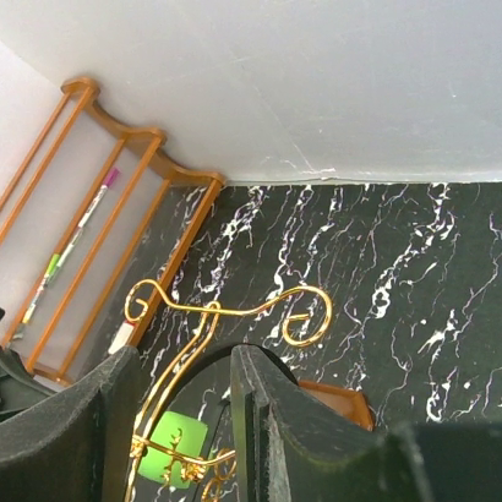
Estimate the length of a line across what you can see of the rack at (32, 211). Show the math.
Physical size ~ 33.1 cm
Edges: (4, 192), (166, 287)
Apparent size = sqrt((166 - 4)**2 + (287 - 192)**2) = 188 px
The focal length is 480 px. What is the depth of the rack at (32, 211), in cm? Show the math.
Distance from the camera = focal length * physical size / apparent size = 480 * 33.1 / 188 = 84.5 cm
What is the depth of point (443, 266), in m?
0.588
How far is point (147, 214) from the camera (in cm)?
103.1
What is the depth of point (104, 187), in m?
0.911
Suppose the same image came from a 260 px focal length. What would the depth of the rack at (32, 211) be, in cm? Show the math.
Distance from the camera = focal length * physical size / apparent size = 260 * 33.1 / 188 = 45.8 cm
